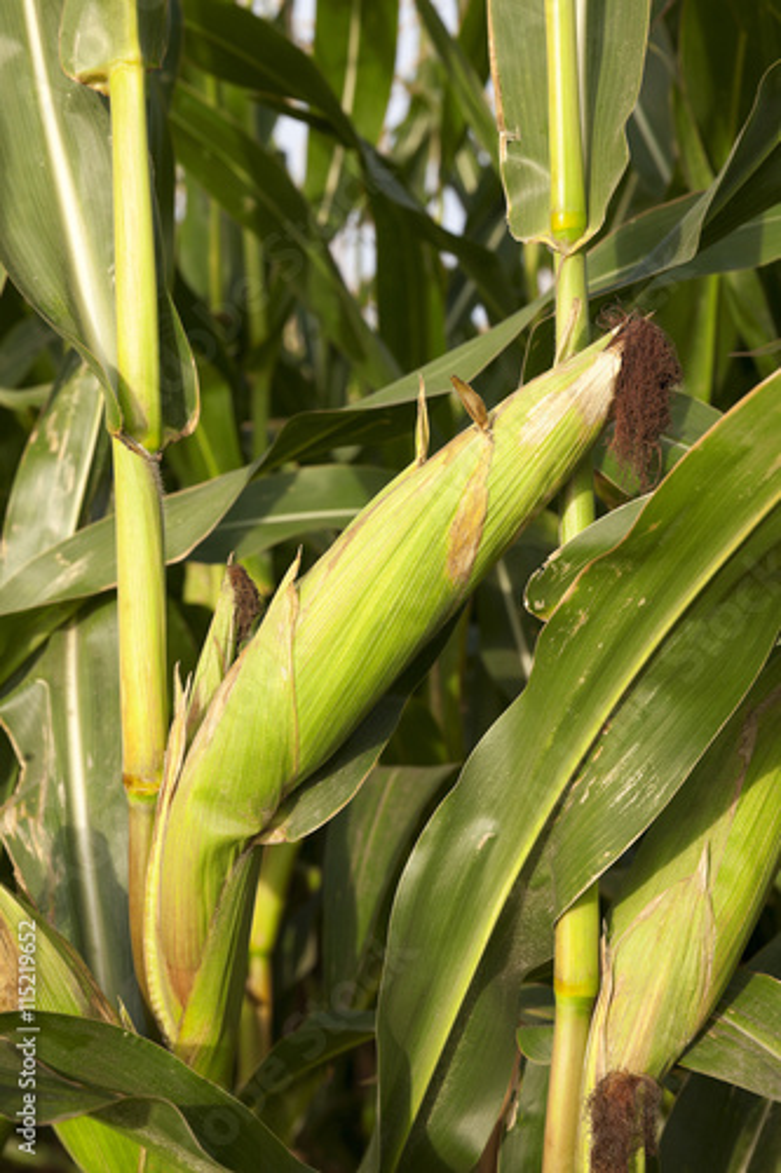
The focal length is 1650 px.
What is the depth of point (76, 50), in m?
0.659
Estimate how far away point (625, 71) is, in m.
0.651
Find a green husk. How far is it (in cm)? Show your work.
Position in the image: (350, 646)
Opposite edges: (146, 934), (596, 343)
Apparent size = √((596 - 146)² + (934 - 343)²) = 743 px
Physical size ≈ 27.0 cm
Distance = focal length × physical size / apparent size = 1650 × 27.0 / 743 = 60.0 cm
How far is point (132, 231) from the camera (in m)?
0.641
